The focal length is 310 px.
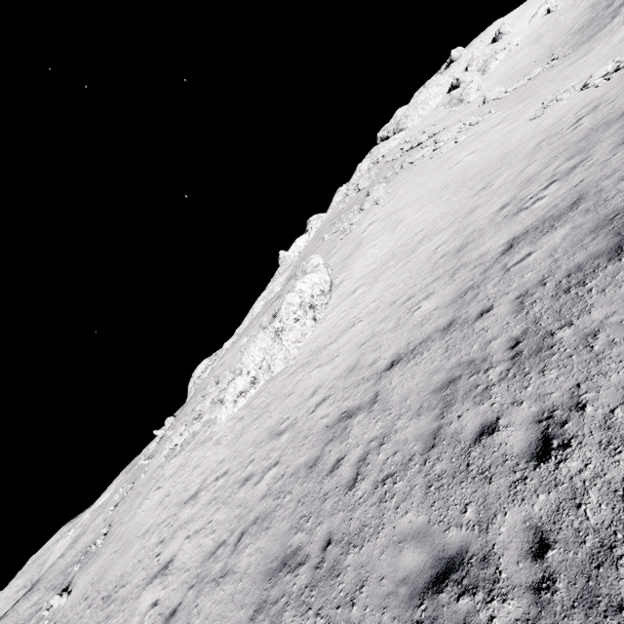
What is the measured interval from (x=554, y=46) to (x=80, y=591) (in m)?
78.9

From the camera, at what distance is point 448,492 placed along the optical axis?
5238 millimetres

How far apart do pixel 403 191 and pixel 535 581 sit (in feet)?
94.3

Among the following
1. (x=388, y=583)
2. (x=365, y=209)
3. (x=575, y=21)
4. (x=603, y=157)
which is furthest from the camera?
(x=575, y=21)

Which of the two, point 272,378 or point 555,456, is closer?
point 555,456

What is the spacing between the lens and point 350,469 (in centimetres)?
774

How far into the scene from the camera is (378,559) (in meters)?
5.27

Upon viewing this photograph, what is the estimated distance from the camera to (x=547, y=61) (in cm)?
4006

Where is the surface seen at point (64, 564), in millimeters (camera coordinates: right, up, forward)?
(-52680, -53720, 66500)

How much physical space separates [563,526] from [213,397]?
21.7 metres

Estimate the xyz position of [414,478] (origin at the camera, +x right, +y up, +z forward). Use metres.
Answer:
(1.99, -3.21, 6.03)

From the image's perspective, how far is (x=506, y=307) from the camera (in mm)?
8141

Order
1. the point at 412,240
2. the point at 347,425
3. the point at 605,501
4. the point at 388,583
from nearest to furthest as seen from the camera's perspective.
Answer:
the point at 605,501, the point at 388,583, the point at 347,425, the point at 412,240

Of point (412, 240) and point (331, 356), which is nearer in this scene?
point (331, 356)

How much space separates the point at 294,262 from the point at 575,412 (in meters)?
36.3

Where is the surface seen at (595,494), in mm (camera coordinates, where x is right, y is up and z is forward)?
(3404, -2197, 3750)

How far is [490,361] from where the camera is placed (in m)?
6.97

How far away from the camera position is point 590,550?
11.2 ft

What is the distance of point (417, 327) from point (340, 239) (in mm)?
19930

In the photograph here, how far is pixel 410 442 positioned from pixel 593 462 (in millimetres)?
3328

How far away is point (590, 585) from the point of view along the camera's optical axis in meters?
3.20

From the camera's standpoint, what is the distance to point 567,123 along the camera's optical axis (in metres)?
17.0

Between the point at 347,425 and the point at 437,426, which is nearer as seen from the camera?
the point at 437,426
